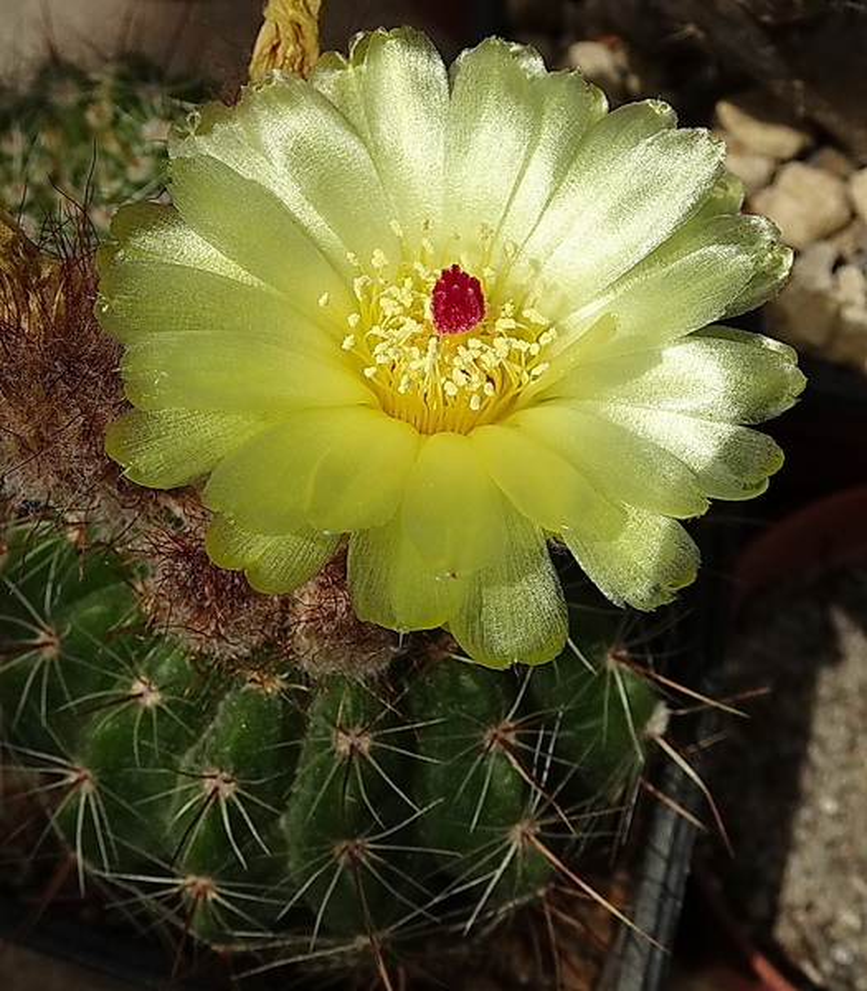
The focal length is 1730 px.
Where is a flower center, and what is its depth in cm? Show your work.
Position in the image: (446, 336)
Edge pixels: (359, 306), (545, 369)
Span in pixels = √((545 - 359)² + (369 - 306)²) = 196 px
Actual span ≈ 1.7 cm
Distance = focal length · actual span / span in pixels = 1730 · 1.7 / 196 = 15.0 cm
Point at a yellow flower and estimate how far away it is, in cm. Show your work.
Position in the image: (450, 337)
Edge pixels: (103, 268), (786, 402)
Span in pixels = √((786 - 103)² + (402 - 268)²) = 696 px
Actual span ≈ 5.8 cm
Distance = focal length · actual span / span in pixels = 1730 · 5.8 / 696 = 14.4 cm
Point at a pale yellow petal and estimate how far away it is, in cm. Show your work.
Position in the image: (317, 473)
Edge pixels: (205, 497), (416, 450)
Span in pixels = √((416 - 205)² + (497 - 450)²) = 216 px
Actual span ≈ 1.7 cm
Distance = focal length · actual span / span in pixels = 1730 · 1.7 / 216 = 13.6 cm
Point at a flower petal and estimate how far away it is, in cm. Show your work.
Position in the image: (697, 377)
Edge pixels: (552, 390), (803, 377)
Span in pixels = √((803 - 552)² + (390 - 377)²) = 251 px
Actual span ≈ 2.1 cm
Distance = focal length · actual span / span in pixels = 1730 · 2.1 / 251 = 14.5 cm
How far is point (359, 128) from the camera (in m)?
0.151
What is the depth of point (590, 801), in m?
0.173
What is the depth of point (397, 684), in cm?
15.9
